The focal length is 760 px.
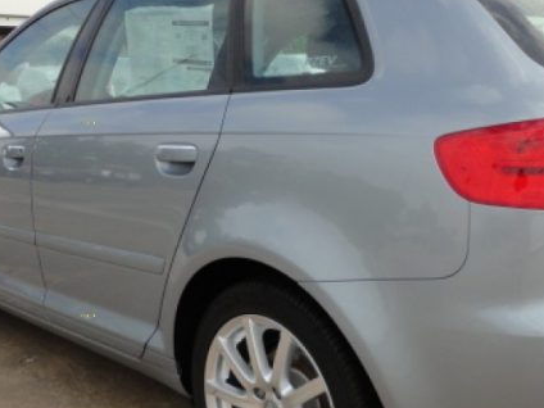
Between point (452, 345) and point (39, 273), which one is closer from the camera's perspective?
point (452, 345)

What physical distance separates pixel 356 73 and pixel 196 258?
2.35ft

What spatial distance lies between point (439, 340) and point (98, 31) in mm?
1913

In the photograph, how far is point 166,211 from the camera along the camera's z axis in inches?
93.4

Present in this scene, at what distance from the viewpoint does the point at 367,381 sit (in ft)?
6.10

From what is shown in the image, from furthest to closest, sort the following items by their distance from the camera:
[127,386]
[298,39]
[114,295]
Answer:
[127,386], [114,295], [298,39]

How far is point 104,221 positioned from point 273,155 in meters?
0.85

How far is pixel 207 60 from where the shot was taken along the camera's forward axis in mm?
2456

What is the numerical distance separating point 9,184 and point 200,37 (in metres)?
1.16

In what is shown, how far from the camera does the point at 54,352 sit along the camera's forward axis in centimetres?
375

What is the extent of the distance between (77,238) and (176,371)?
0.65m

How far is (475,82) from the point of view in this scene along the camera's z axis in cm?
172

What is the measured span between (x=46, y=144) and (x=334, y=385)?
161 centimetres

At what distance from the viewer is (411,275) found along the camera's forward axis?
171 cm

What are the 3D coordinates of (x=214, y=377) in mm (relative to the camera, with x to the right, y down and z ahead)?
(-173, 530, 2322)

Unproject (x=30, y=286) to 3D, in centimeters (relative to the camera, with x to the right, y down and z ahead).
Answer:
(-99, 34, 323)

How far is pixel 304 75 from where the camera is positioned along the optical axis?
83.4 inches

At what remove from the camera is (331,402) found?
6.31 ft

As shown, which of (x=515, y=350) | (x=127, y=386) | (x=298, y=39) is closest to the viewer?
(x=515, y=350)

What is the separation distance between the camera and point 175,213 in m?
2.34

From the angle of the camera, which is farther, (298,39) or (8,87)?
(8,87)

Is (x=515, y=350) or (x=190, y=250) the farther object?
(x=190, y=250)

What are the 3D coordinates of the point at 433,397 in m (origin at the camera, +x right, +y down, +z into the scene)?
(0.37, 0.45, 1.72)
